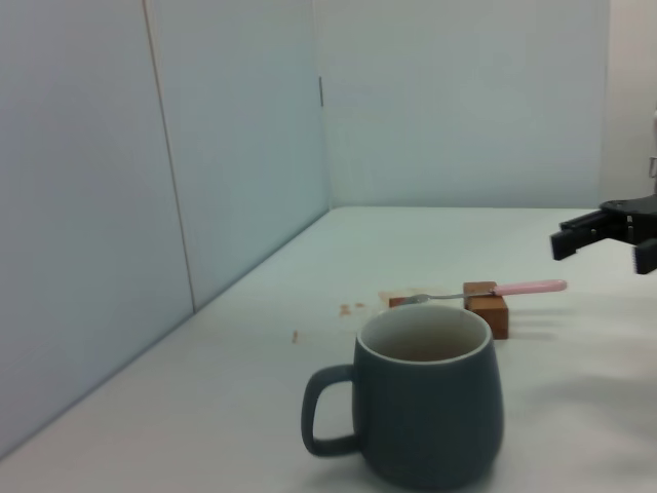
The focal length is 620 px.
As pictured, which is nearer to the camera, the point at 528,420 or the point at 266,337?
the point at 528,420

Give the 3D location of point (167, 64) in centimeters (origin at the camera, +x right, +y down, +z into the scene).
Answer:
(-13.9, -16.8, 57.0)

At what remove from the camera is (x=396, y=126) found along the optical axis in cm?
89.7

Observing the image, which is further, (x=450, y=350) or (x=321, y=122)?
(x=321, y=122)

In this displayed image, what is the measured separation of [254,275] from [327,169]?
0.916ft

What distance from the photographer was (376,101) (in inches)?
35.12

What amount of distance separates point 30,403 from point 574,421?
37.5cm

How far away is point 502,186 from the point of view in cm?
88.1

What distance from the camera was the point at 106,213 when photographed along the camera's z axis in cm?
51.0

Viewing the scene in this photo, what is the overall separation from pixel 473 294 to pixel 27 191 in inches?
13.92

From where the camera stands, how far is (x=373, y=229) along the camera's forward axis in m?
0.84

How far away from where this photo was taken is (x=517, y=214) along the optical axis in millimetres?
838

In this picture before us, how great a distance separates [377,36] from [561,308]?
0.47 meters

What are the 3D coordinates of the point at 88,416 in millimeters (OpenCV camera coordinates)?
(-174, 125, 471)

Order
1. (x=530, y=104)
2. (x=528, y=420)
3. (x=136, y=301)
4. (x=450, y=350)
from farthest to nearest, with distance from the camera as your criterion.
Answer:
(x=530, y=104) > (x=136, y=301) > (x=528, y=420) > (x=450, y=350)

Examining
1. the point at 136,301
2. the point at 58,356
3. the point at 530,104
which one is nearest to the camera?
the point at 58,356

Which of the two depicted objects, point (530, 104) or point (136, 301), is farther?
point (530, 104)

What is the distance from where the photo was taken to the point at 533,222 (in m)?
0.80

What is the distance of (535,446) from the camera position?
39.0 centimetres

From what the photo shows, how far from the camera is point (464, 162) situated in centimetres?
88.5

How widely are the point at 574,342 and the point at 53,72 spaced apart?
17.53 inches

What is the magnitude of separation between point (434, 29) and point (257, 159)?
1.013 feet

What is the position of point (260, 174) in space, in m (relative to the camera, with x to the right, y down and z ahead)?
(-0.073, -0.090, 0.744)
